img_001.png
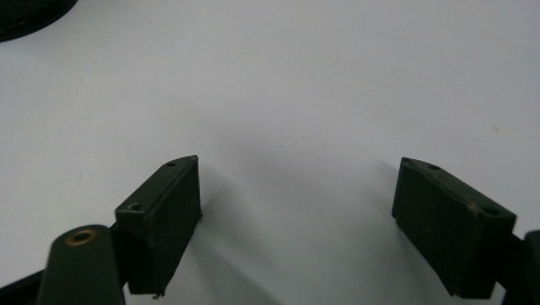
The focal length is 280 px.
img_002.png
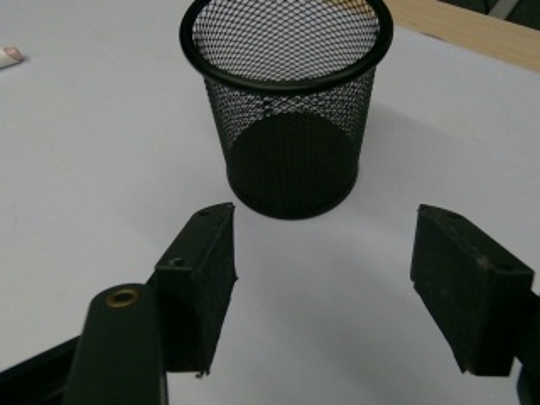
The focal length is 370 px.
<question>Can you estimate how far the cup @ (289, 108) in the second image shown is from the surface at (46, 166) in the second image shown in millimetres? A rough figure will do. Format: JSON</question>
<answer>{"result_mm": 187}</answer>
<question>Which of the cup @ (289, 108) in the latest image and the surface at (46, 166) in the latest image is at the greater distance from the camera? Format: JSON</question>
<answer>{"result": "surface at (46, 166) in the latest image"}</answer>
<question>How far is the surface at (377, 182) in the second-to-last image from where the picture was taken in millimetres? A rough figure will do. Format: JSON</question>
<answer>{"result_mm": 110}</answer>
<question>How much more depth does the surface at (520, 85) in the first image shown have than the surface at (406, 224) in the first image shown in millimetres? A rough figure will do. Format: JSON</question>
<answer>{"result_mm": 51}</answer>
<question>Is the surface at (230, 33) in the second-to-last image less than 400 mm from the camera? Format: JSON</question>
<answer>{"result": true}</answer>
